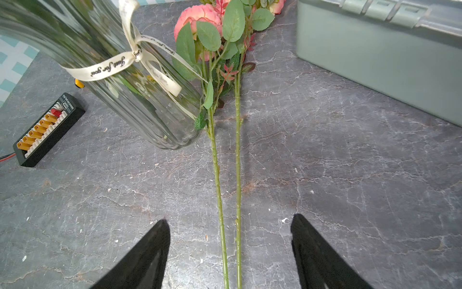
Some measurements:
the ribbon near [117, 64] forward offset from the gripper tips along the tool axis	0.082 m
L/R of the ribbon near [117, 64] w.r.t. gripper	Left
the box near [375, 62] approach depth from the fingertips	0.143 m
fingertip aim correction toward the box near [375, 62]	0.170 m right and 0.079 m up
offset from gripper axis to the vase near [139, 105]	0.098 m left and 0.040 m up
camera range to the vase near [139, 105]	0.178 m
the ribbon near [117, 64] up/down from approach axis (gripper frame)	0.080 m up
